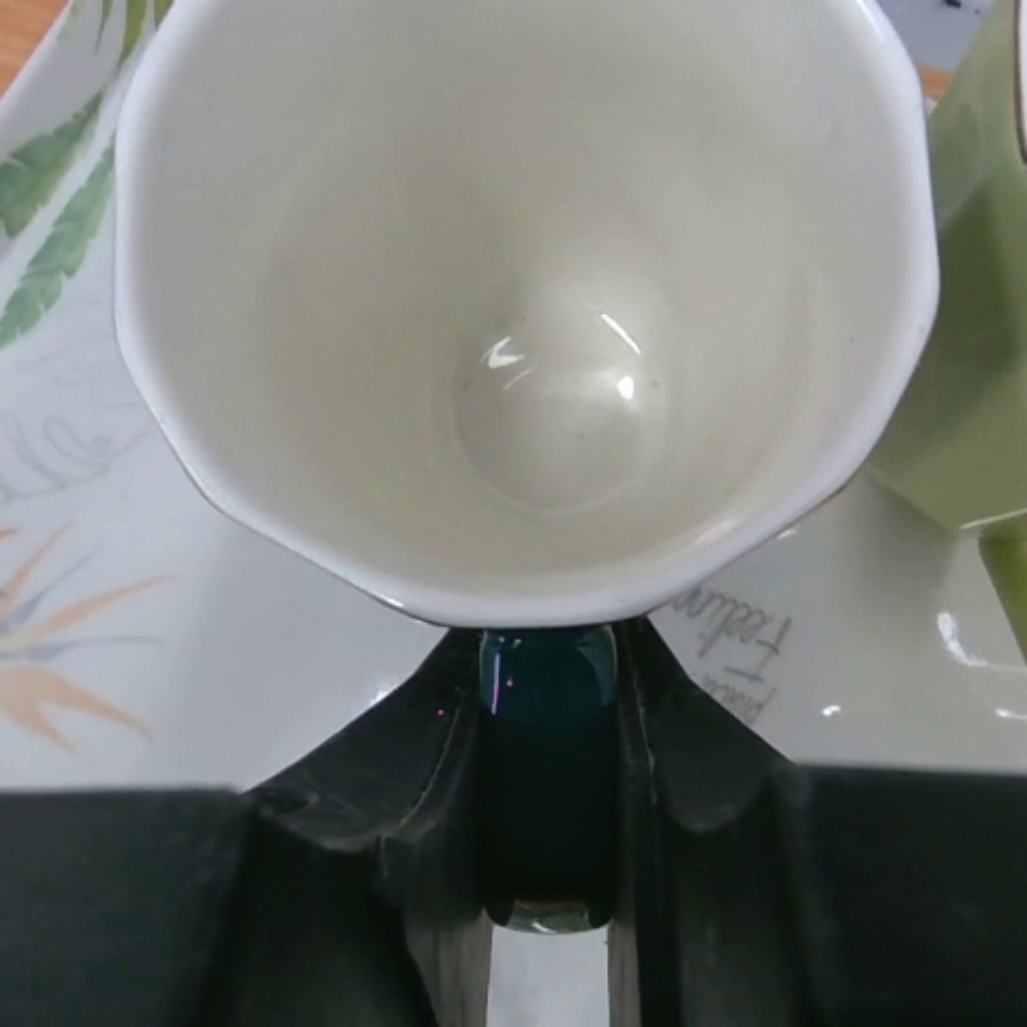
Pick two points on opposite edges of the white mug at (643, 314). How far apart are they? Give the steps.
Real size ≈ 7.7 cm
Edge pixels: (116, 314), (931, 314)
Apparent size = 931 − 116 = 815 px
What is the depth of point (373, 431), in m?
0.126
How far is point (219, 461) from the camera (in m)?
0.088
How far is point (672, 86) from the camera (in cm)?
11.2
